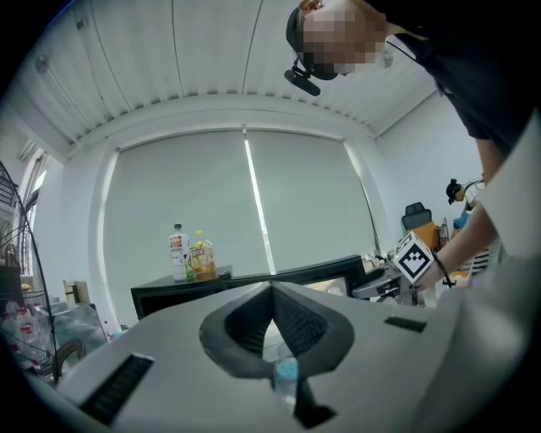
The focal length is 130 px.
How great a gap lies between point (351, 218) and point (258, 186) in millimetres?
1281

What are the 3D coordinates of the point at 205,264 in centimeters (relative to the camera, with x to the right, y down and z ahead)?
(-28.1, 20.4, 53.4)

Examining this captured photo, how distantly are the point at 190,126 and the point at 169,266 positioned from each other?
155.8 cm

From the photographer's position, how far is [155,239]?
95.2 centimetres

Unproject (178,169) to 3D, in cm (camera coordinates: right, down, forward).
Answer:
(-93.5, -53.0, 114.2)

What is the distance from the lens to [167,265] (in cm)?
93.9

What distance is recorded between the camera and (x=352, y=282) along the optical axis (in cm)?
26.6

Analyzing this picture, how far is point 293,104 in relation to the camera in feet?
4.582

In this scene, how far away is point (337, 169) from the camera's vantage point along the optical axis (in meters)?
1.672

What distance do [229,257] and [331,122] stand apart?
94.84 inches

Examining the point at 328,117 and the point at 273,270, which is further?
the point at 328,117

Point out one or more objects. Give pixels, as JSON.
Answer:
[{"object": "fridge", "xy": [169, 295]}]

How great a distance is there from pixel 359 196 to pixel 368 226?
46.1 centimetres

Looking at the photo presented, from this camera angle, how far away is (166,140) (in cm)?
116.9

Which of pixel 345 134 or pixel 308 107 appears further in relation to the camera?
pixel 345 134

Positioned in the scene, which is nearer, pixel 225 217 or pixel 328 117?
pixel 225 217

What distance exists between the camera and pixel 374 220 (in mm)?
1666

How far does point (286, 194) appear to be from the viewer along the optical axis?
1.367 m
